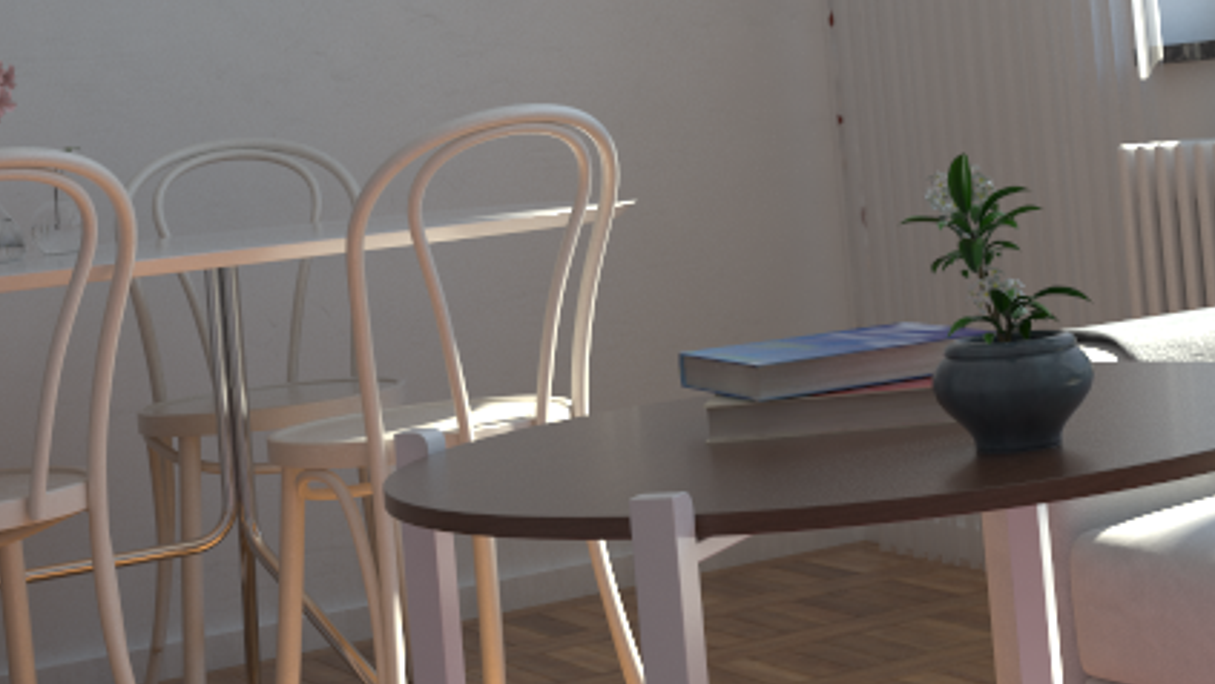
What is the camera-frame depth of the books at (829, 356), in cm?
172.0
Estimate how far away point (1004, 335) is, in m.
1.452
